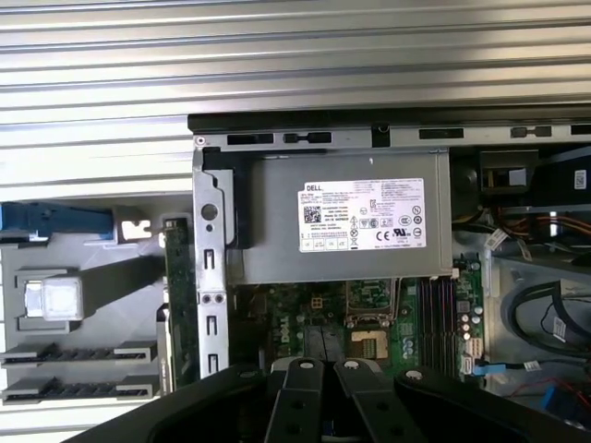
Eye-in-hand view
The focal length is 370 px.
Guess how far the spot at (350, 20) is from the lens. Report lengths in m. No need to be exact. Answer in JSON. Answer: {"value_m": 0.38}
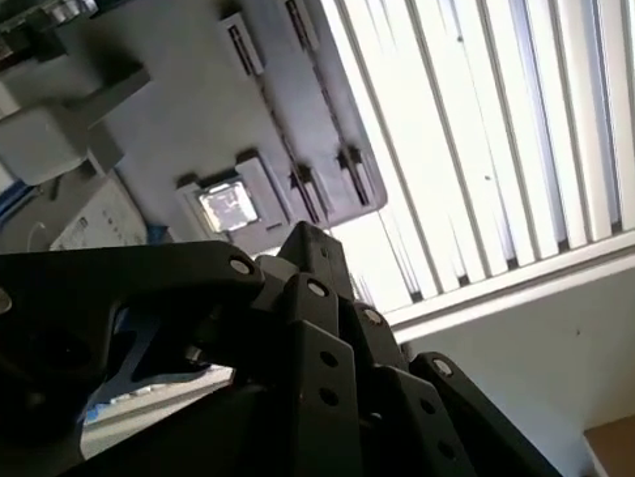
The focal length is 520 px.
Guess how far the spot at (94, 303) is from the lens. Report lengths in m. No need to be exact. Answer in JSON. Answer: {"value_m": 0.08}
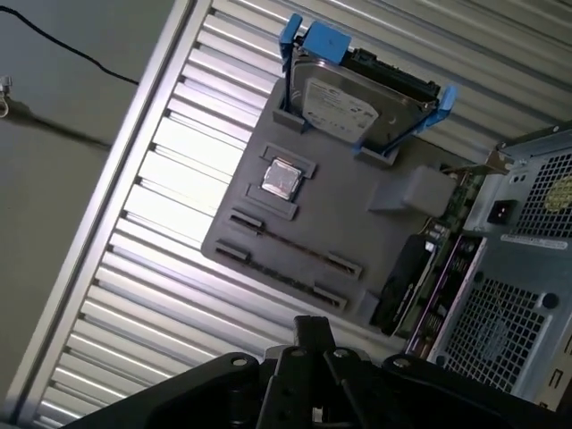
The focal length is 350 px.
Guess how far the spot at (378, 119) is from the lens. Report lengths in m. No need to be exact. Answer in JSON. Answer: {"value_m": 0.28}
